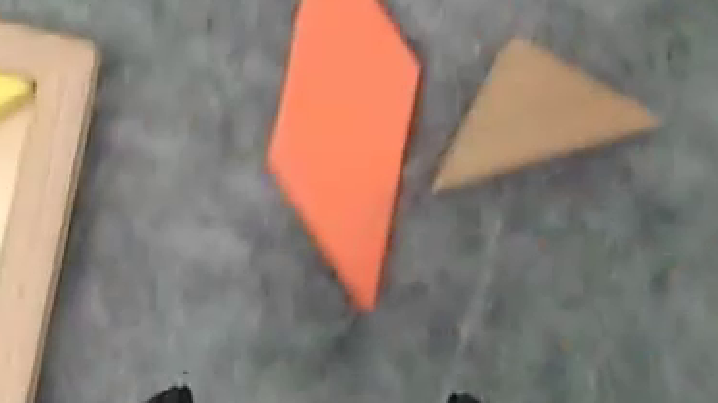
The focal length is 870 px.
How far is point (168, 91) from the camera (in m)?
0.18
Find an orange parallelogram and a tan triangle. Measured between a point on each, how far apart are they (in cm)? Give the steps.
Orange parallelogram: pixel (342, 112), depth ≈ 17.2 cm
Tan triangle: pixel (533, 116), depth ≈ 17.9 cm
Difference in the image plane ≈ 4.0 cm
Depth difference = 17.9 - 17.2 = 0.7 cm
Distance = sqrt(difference in the image plane^2 + depth difference^2) = sqrt(4.0^2 + 0.7^2) = 4.1 cm
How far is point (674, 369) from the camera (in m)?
0.18
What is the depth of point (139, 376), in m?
0.17
